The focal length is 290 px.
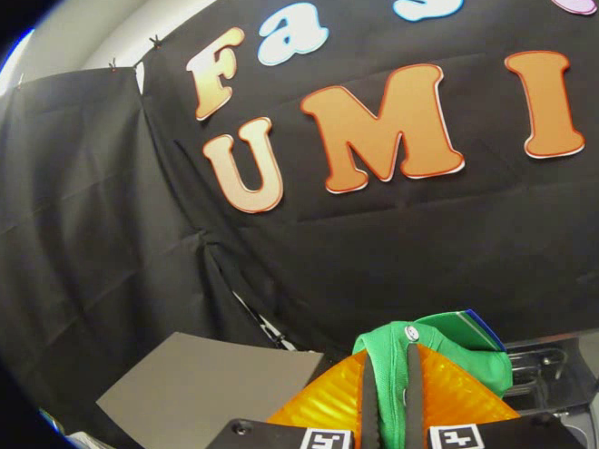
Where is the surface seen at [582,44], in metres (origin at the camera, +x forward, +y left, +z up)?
(0.322, -0.654, 0.562)

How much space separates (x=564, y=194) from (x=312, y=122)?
728mm

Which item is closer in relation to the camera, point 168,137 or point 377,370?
point 377,370

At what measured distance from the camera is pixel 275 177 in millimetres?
903

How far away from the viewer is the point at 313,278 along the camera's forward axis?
39.67 inches

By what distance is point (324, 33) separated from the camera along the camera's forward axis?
26.20 inches

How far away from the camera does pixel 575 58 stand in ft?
1.164

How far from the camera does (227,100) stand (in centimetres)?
88.9

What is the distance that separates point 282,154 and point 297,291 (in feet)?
1.850

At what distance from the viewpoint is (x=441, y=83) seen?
1.901 ft

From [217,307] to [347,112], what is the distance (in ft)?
3.181

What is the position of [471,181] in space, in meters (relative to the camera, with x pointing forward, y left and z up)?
(0.634, -0.424, 0.126)

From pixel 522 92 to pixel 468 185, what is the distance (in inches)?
12.59

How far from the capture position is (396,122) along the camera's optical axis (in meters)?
0.674

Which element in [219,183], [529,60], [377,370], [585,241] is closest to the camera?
[377,370]

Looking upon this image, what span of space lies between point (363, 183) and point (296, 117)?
298 millimetres

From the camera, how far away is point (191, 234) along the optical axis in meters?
1.157

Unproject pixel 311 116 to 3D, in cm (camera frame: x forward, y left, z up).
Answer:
(77.7, -1.8, 34.6)

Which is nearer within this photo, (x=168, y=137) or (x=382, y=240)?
(x=382, y=240)

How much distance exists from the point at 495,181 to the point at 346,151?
1.334 ft

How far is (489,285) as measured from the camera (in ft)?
2.278

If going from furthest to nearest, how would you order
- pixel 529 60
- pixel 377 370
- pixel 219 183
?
1. pixel 219 183
2. pixel 529 60
3. pixel 377 370

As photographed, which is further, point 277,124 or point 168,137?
point 168,137
